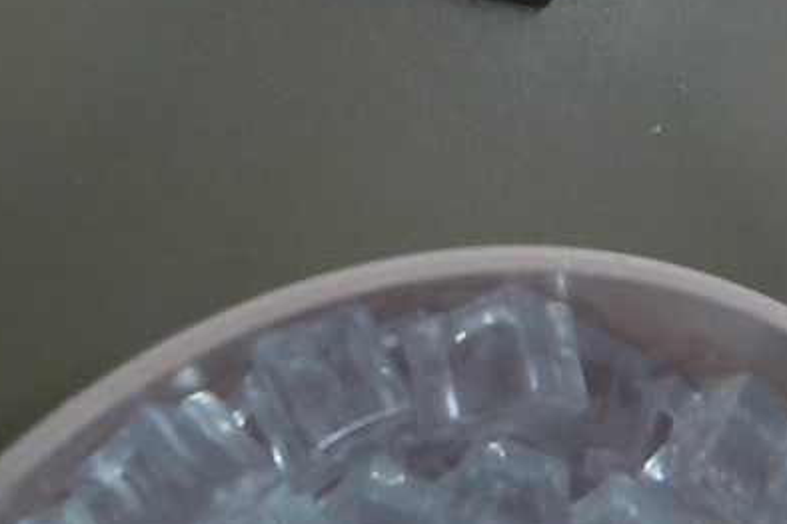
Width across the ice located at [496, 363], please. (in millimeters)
I'd put it at 33 mm.

